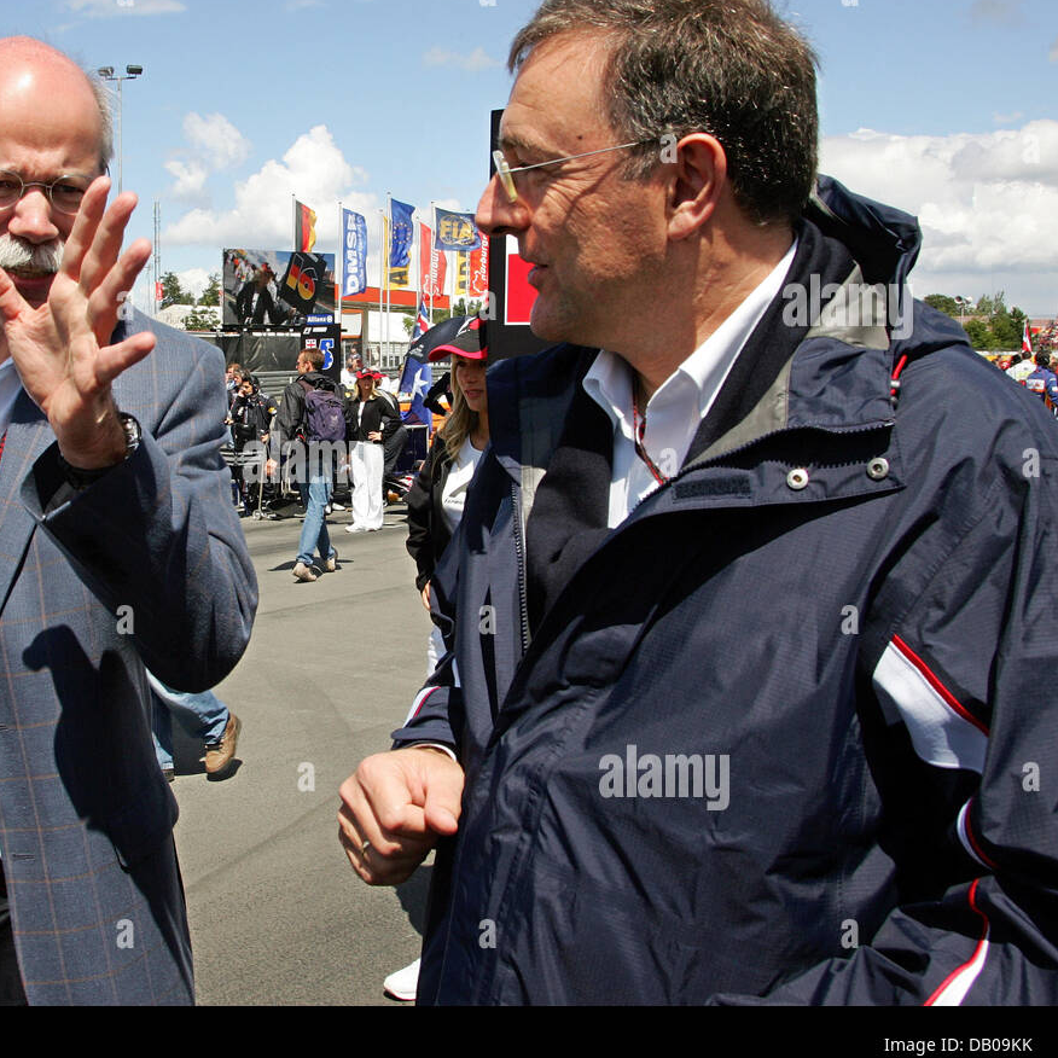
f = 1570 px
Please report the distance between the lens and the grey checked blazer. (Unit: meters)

The grey checked blazer sits about 1.32 meters away.

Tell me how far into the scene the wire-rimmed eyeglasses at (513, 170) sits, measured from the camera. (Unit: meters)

Depth: 1.27 meters.

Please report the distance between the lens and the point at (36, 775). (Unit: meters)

Roughly 1.32 meters from the viewpoint.

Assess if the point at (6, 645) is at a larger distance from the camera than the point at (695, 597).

Yes.

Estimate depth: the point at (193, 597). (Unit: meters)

1.24 meters or so.

